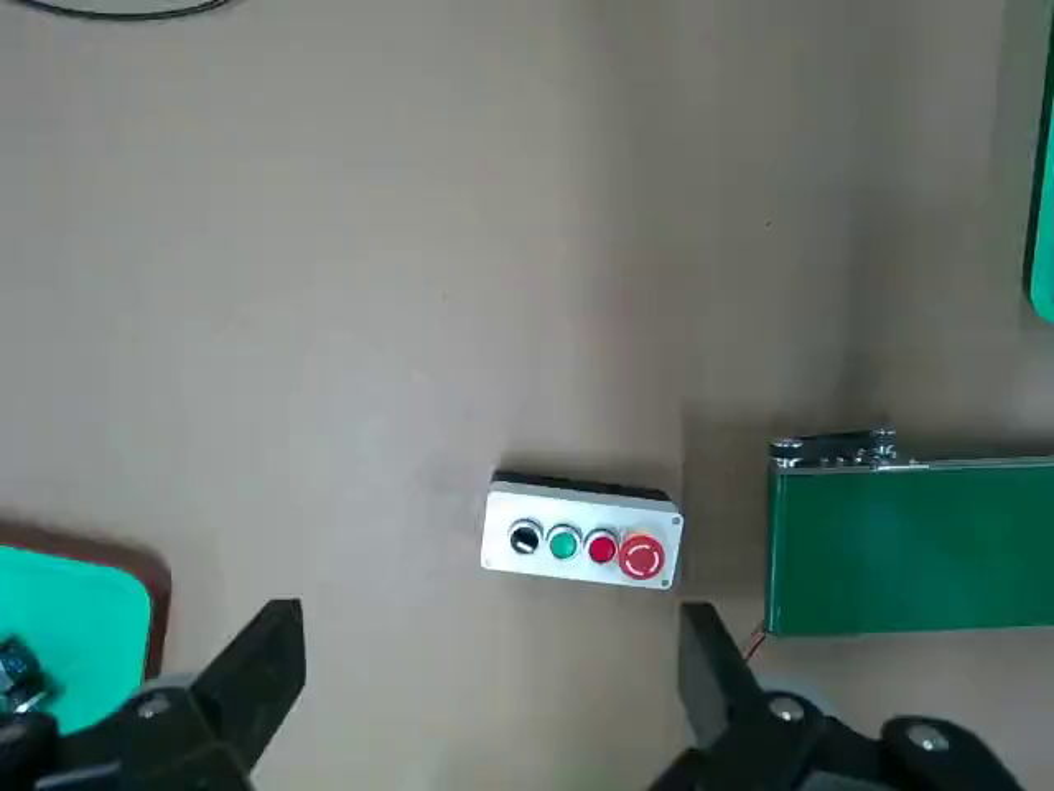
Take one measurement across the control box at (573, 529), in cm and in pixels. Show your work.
Physical size ≈ 16.8 cm
Opposite edges: (485, 519), (678, 542)
Size in the image = √((678 - 485)² + (542 - 519)²) = 194 px
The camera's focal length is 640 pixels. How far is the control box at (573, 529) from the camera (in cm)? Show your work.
Depth = focal length · physical size / size in the image = 640 · 16.8 / 194 = 55.4 cm
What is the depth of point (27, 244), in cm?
56.9
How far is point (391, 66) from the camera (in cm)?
54.7
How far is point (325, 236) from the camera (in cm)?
57.1
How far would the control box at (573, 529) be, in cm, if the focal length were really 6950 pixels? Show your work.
Depth = focal length · physical size / size in the image = 6950 · 16.8 / 194 = 601.9 cm
